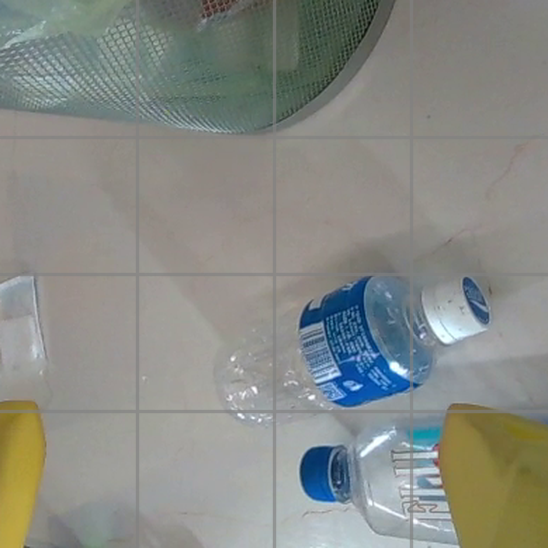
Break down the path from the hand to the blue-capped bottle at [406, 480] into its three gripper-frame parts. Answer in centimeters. Right by 8.1 cm, down by 15.5 cm, forward by 11.7 cm
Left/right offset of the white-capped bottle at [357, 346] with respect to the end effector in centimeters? Right by 5.8 cm
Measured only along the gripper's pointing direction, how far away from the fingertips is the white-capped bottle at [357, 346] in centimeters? 15.1 cm
